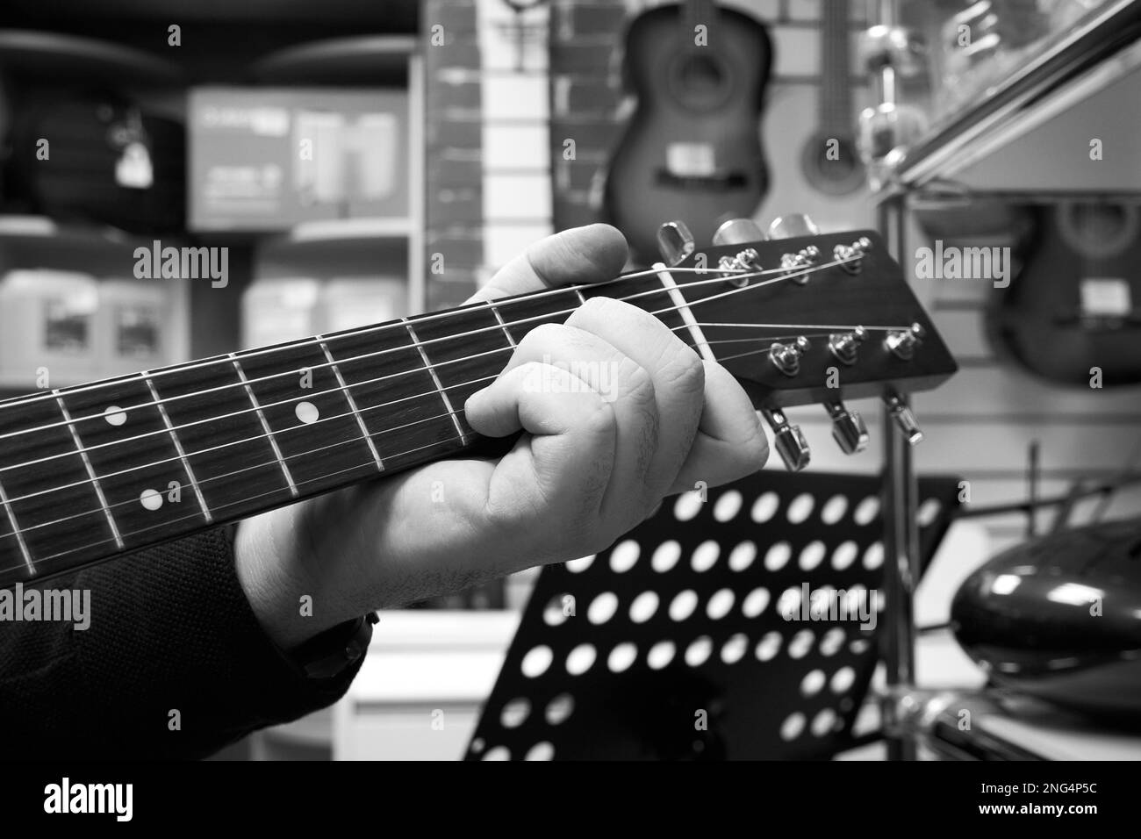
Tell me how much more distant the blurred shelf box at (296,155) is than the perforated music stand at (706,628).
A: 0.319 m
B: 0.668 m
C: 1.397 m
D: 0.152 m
C: 1.397 m
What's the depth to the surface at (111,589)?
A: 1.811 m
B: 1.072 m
B: 1.072 m
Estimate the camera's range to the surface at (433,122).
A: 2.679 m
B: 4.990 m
A: 2.679 m
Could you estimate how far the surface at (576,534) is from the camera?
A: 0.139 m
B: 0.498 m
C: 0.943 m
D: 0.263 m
C: 0.943 m
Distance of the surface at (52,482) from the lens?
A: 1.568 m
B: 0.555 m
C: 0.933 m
C: 0.933 m
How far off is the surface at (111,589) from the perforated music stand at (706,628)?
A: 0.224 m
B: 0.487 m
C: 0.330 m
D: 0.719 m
B: 0.487 m
